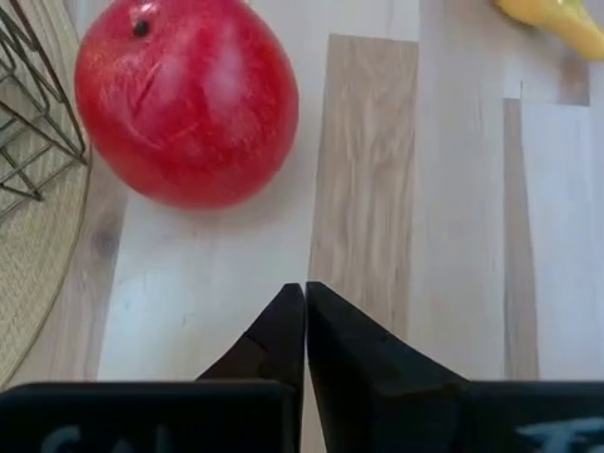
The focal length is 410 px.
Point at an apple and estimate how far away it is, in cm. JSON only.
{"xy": [188, 102], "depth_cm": 13.0}
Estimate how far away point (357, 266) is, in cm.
18.6
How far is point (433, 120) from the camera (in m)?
0.200
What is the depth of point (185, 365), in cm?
17.7
